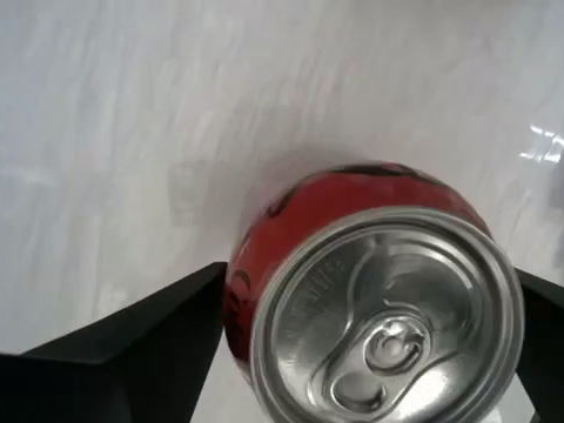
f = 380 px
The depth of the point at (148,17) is 7 inches.
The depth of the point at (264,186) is 7 inches.
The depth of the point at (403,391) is 3 inches.
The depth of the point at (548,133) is 8 inches.
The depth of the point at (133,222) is 7 inches.
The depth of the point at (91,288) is 8 inches.
